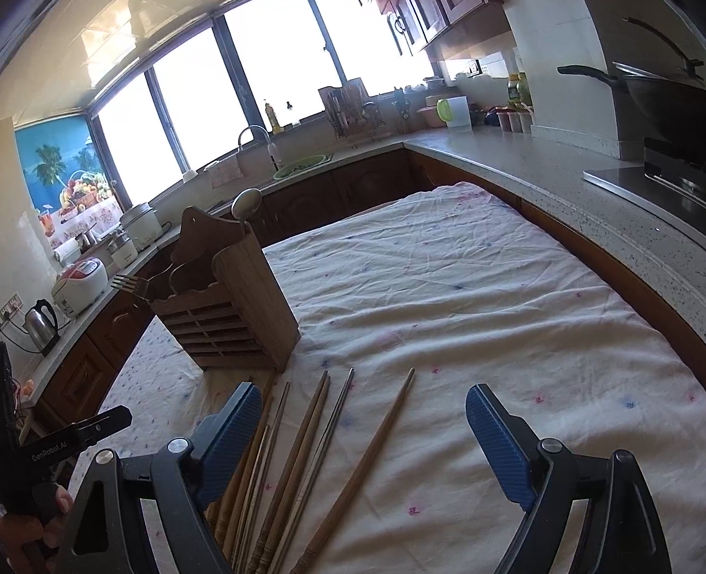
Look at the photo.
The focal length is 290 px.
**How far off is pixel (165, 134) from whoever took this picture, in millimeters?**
Roughly 1674 mm from the viewpoint.

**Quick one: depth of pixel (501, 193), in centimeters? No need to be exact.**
Around 48 cm.

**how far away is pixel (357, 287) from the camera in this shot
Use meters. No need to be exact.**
The depth is 0.38 m.

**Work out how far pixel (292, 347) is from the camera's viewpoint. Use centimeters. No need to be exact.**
Maybe 31 cm.

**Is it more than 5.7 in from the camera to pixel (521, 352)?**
Yes.

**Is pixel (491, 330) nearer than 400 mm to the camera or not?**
Yes.

